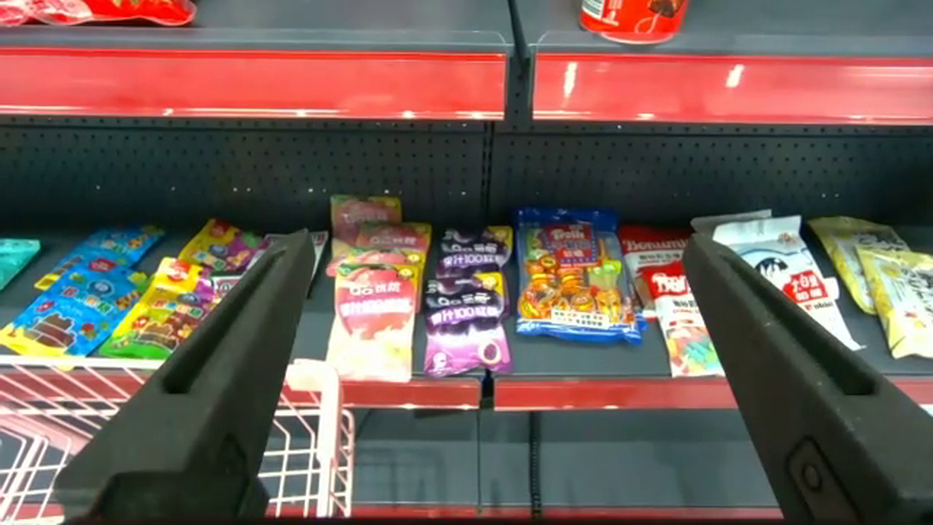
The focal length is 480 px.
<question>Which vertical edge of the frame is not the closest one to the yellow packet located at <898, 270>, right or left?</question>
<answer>left</answer>
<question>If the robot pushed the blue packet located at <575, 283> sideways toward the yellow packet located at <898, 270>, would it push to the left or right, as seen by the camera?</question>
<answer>right</answer>
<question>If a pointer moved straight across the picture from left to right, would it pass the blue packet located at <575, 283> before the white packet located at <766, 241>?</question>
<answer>yes</answer>
